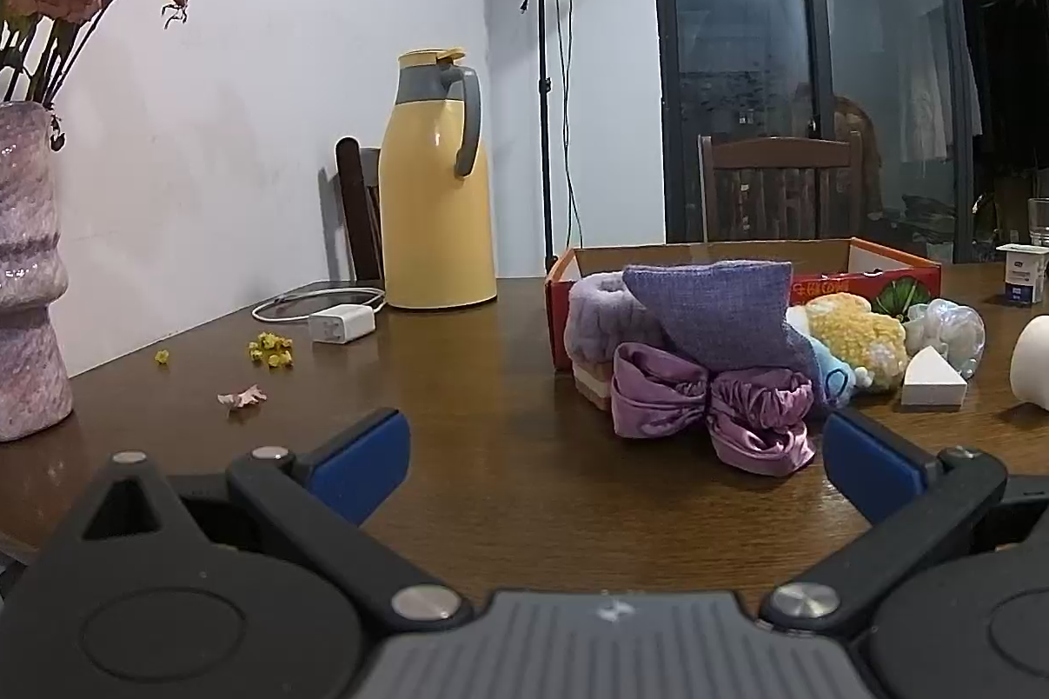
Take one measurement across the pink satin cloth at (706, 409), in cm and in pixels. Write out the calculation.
Real size ≈ 10.5 cm
Edges: (612, 394), (805, 426)
Apparent size = √((805 - 612)² + (426 - 394)²) = 196 px
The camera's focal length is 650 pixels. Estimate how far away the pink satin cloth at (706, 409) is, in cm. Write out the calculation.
Depth = focal length · real size / apparent size = 650 · 10.5 / 196 = 34.8 cm
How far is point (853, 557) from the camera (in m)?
0.068
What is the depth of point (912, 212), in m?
2.286
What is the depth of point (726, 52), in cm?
223.3
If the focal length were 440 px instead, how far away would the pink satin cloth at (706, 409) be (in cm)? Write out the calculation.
Depth = focal length · real size / apparent size = 440 · 10.5 / 196 = 23.6 cm
